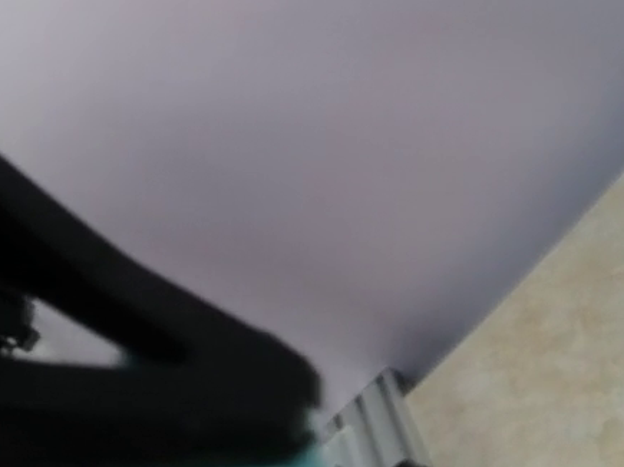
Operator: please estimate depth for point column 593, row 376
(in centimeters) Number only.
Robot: 51.1
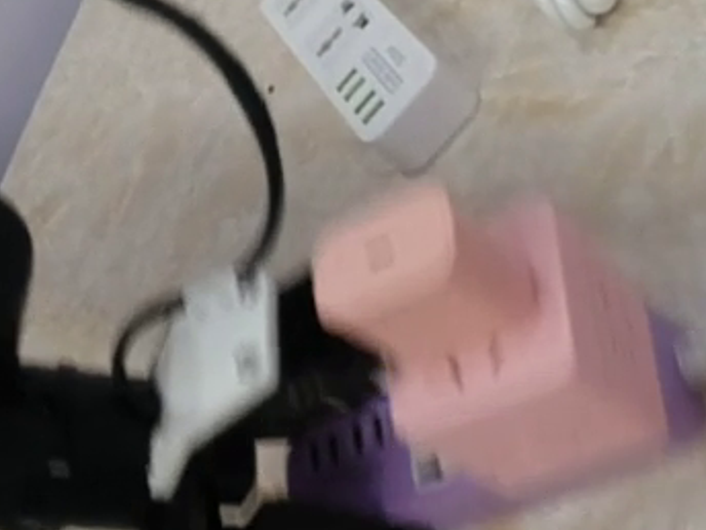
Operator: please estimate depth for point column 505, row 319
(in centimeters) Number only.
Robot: 26.7
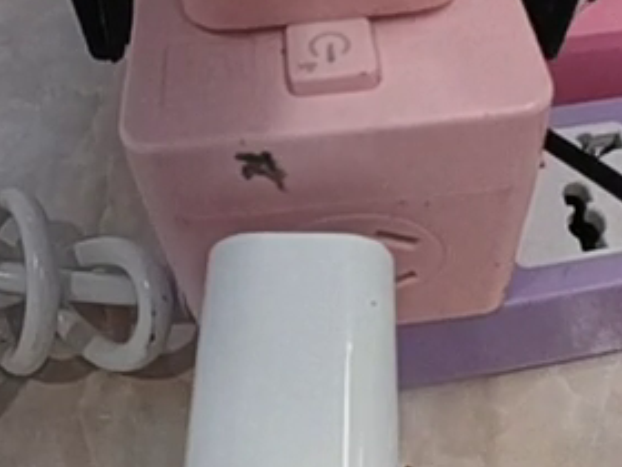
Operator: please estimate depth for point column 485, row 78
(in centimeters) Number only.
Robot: 10.0
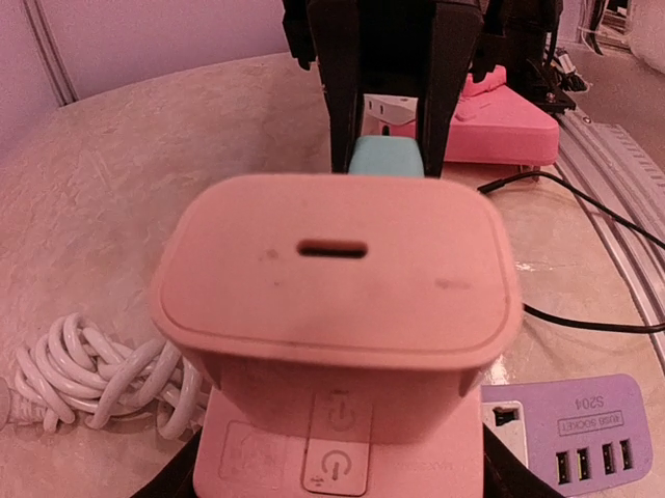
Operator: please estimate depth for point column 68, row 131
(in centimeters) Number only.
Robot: 42.4
